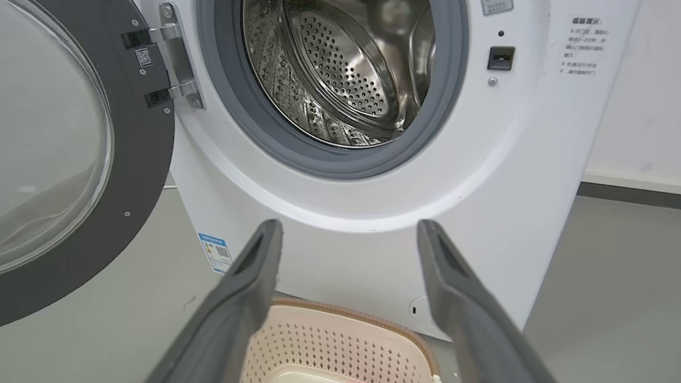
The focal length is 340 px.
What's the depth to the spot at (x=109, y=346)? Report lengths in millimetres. Roughly 660 millimetres.
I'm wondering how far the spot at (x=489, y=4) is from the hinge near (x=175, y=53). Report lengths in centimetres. Roughly 39.5 centimetres.
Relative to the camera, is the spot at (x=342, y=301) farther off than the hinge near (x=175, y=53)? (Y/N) Y.
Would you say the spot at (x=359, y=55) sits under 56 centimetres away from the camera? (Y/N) N.
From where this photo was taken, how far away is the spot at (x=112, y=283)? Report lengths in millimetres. Roughly 809 millimetres.
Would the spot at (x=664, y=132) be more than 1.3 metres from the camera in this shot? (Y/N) N.
